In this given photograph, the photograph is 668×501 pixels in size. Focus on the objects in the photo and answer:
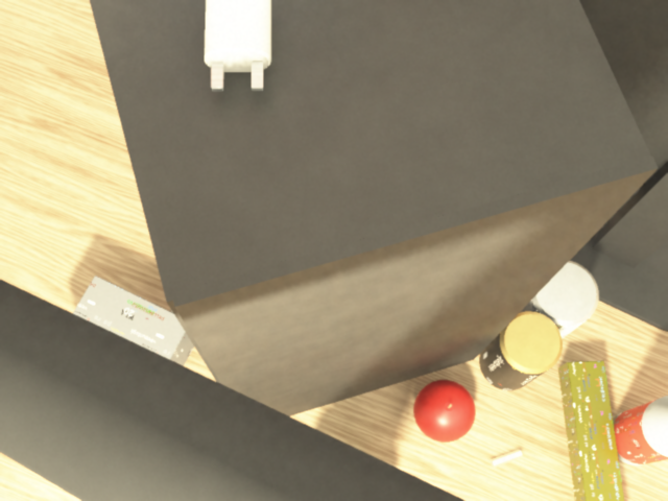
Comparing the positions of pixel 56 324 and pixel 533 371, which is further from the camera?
pixel 533 371

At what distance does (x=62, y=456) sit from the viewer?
0.350 metres

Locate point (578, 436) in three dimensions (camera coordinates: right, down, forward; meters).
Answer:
(0.270, 0.205, 0.933)

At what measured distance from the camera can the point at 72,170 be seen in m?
1.058

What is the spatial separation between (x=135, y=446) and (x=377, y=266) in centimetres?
19.3

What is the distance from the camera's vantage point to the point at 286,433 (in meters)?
0.337

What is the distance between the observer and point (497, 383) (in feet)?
3.160

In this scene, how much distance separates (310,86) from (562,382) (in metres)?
0.623

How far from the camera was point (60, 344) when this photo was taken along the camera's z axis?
1.220 feet

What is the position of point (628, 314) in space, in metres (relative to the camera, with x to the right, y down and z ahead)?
(0.354, 0.077, 1.016)

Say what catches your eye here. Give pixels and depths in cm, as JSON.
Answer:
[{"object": "can", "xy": [521, 352], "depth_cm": 87.7}, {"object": "charger", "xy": [238, 39], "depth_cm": 46.2}]

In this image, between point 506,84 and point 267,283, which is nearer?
point 267,283

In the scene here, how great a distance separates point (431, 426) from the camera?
918mm

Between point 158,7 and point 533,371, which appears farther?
point 533,371

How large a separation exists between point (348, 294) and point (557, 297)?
0.449m

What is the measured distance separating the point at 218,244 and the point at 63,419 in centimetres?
13.3

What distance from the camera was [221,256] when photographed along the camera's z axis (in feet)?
1.468

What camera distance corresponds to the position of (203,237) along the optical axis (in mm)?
451
